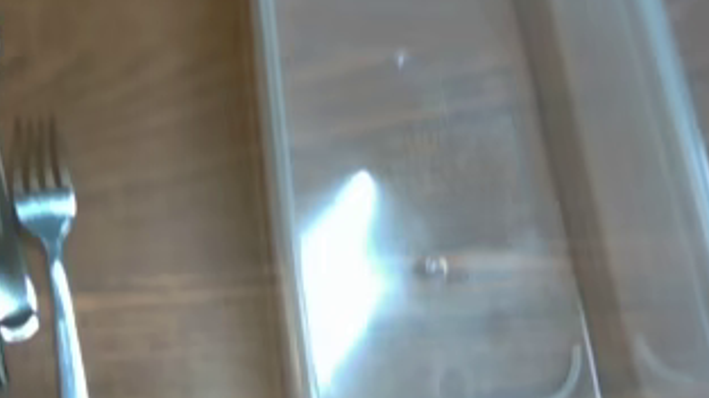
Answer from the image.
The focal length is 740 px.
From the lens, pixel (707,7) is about 19.1 inches away.
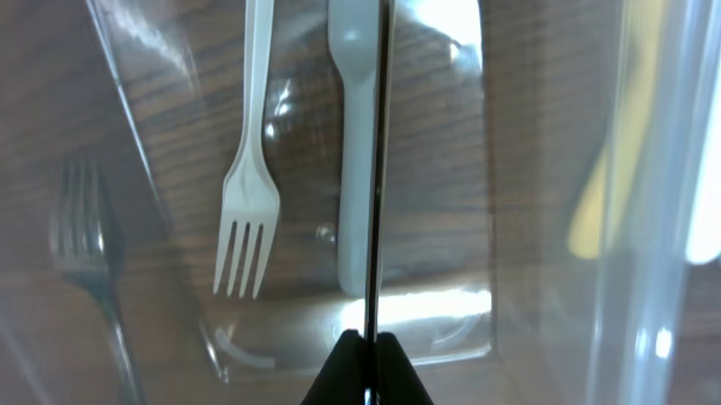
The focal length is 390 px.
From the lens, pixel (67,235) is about 8.0 inches away.
